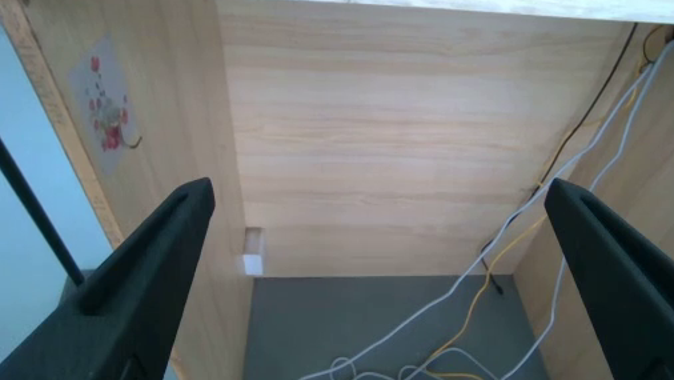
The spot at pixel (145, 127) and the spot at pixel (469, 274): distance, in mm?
1014 millimeters
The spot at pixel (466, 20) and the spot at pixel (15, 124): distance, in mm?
1307 millimeters
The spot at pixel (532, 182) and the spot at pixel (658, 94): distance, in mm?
300 millimeters
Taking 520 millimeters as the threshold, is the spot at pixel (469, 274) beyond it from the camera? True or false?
true
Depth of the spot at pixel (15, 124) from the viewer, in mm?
1363 millimeters
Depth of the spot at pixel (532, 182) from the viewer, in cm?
100.2 centimeters
